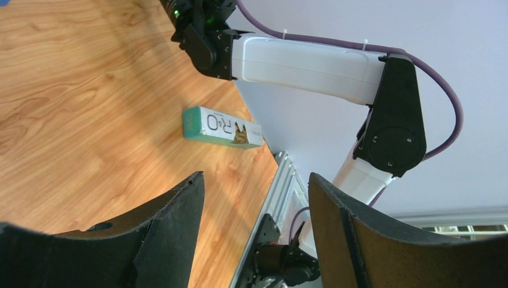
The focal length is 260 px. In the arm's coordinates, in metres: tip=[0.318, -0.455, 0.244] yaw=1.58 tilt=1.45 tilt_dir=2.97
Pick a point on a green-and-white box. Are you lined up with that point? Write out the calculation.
Green-and-white box: at (222, 128)
Where the gripper would land if lowered vertically: (74, 218)
Offset right in the image ~ 0.165 m
Offset up in the image ~ 0.175 m
Image right, in the arm's axes = (cos(yaw), sin(yaw)) = (cos(1.58), sin(1.58)) = (-0.009, 1.000)
Image up, in the arm's axes = (-sin(yaw), cos(yaw)) = (-1.000, -0.009)
Move = offset right * image right + offset up * image up = 0.165 * (-0.009, 1.000) + 0.175 * (-1.000, -0.009) = (-0.176, 0.163) m
New position = tip + move = (0.318, -0.455) + (-0.176, 0.163) = (0.142, -0.292) m
Length of the move = sqrt((-0.176)**2 + 0.163**2) = 0.240 m
Lined up (within 0.02 m)? 0.240 >= 0.02, so no
